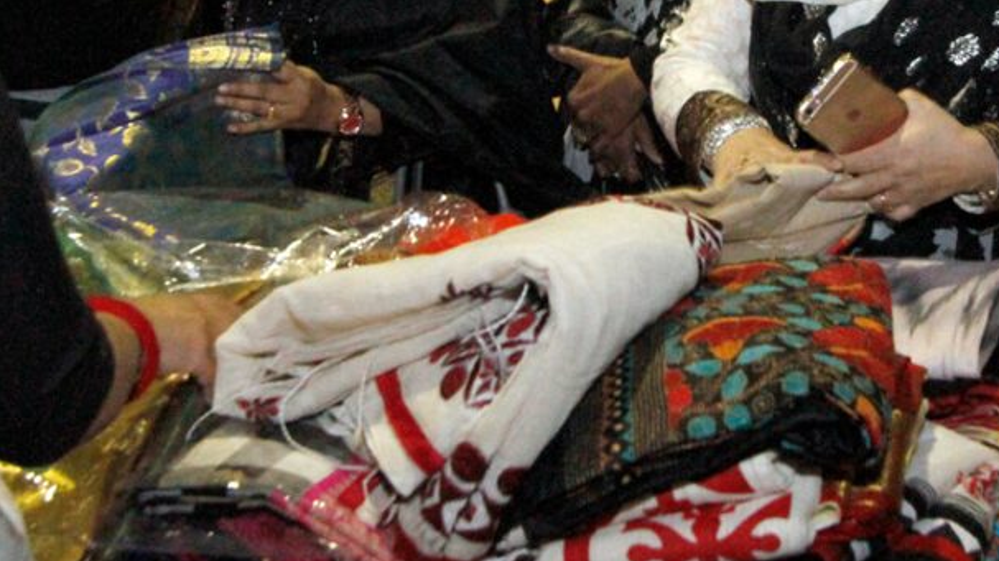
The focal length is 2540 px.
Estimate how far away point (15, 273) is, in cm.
168.2
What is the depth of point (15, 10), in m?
2.908
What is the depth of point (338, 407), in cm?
197.0
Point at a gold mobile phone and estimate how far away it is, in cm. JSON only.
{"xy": [850, 109], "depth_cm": 220.1}
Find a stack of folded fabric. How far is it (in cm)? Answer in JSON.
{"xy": [621, 535], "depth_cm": 182.8}
